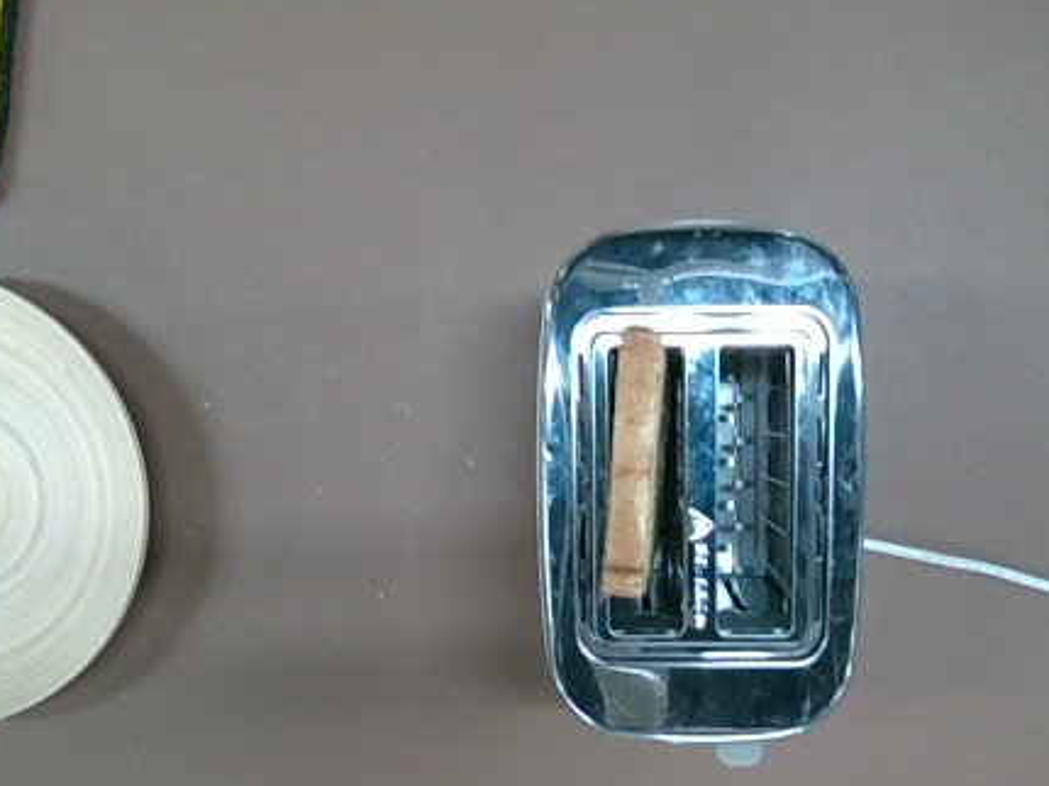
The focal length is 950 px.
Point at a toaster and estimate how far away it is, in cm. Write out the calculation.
Pixel: (733, 650)
Endpoints: (702, 225), (702, 740)
Apparent size = 740 - 225 = 515 px
True size: about 24.7 cm
Distance from the camera = focal length * true size / apparent size = 950 * 24.7 / 515 = 45.6 cm
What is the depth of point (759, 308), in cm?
43.6
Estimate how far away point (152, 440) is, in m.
0.635
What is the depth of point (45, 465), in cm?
61.1
